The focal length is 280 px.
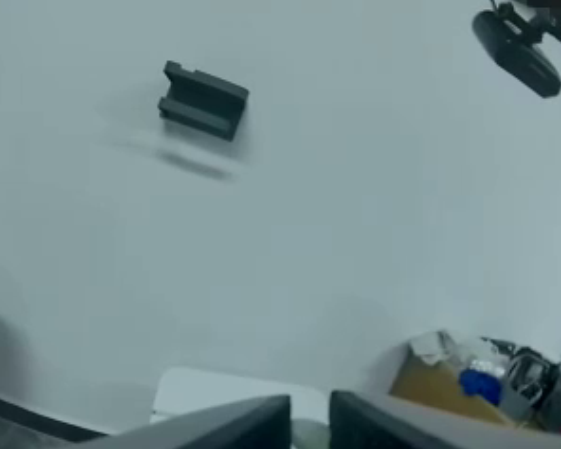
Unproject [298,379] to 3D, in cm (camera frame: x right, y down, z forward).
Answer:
(4.8, 46.2, 77.4)

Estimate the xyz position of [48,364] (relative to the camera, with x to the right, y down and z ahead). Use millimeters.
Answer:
(-680, 384, 651)

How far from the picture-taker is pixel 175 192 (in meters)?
0.639

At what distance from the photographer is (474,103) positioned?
0.695 m

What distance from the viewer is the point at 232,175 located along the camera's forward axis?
65.0cm

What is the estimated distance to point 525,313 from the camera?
0.881m

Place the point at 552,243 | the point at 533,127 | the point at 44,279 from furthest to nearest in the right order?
the point at 552,243
the point at 533,127
the point at 44,279

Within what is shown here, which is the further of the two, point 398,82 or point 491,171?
point 491,171

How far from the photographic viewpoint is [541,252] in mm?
835

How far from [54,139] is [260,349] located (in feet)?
2.419

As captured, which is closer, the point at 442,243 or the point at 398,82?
the point at 398,82

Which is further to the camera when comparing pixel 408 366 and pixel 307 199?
pixel 408 366

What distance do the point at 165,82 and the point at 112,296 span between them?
520 millimetres

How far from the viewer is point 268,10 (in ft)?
1.933

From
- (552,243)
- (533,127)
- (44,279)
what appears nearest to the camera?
(44,279)

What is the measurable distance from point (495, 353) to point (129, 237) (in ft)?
3.718

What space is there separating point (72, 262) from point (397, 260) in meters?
0.843

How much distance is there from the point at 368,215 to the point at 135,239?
0.574 meters

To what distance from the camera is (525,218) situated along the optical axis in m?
0.794

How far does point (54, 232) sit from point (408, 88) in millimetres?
946

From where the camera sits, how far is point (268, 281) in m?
0.704

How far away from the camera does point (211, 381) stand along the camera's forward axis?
581mm

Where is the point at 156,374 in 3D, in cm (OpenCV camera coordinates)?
(-35.4, 40.9, 70.5)
